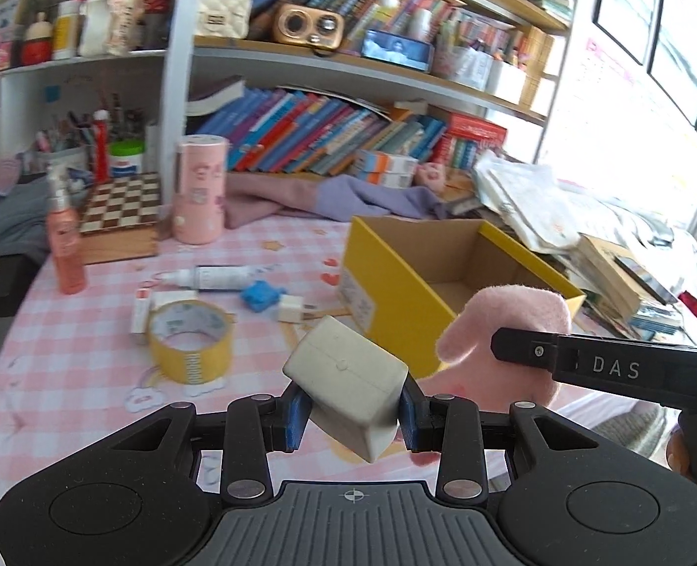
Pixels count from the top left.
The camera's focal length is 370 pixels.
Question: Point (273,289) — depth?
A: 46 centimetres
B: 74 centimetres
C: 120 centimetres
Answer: A

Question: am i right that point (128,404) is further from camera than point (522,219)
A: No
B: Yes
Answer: A

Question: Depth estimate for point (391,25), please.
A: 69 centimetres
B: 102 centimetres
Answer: A

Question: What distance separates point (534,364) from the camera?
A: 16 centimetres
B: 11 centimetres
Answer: A

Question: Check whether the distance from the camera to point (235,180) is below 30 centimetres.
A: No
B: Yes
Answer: A

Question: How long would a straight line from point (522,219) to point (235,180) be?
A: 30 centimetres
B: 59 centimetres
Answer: B

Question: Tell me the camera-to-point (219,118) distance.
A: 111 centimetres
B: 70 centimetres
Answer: B

